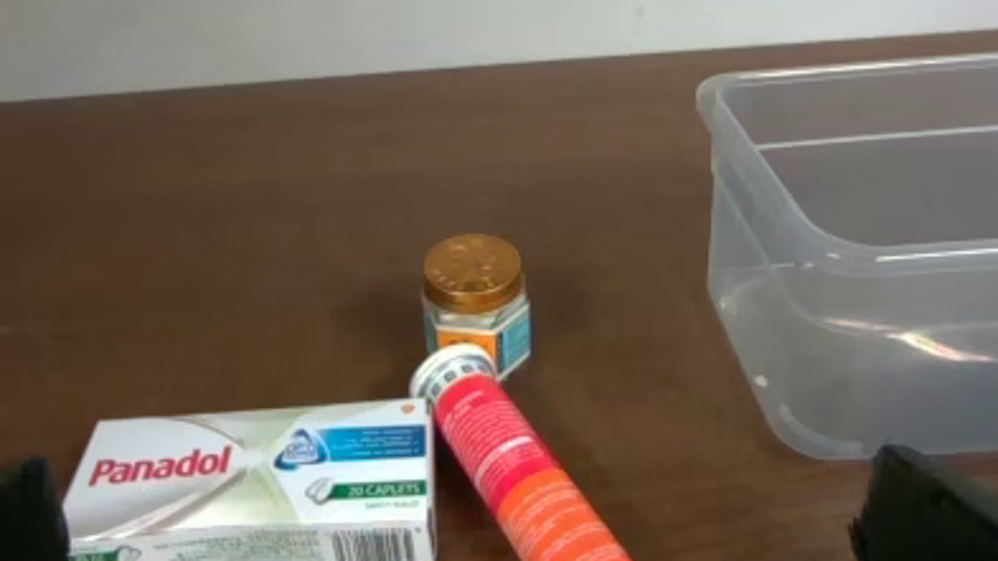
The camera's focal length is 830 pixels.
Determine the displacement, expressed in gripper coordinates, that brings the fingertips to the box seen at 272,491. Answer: 0.062 m left, then 0.127 m down, then 0.127 m forward
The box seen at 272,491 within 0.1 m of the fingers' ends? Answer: no
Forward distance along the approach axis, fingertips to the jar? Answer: 0.197 m
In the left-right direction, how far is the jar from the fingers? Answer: 0.004 m right
